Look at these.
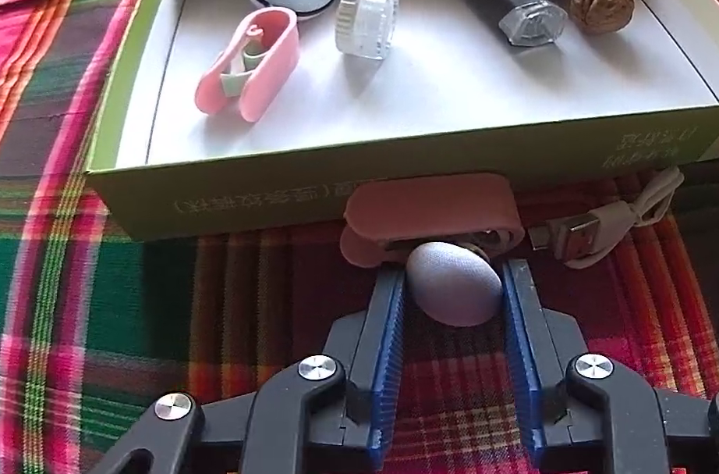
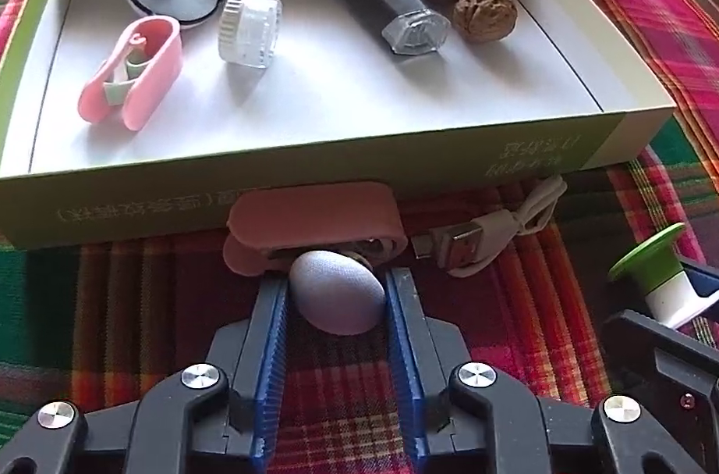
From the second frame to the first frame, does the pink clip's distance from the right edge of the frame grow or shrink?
shrink
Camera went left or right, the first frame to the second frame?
right
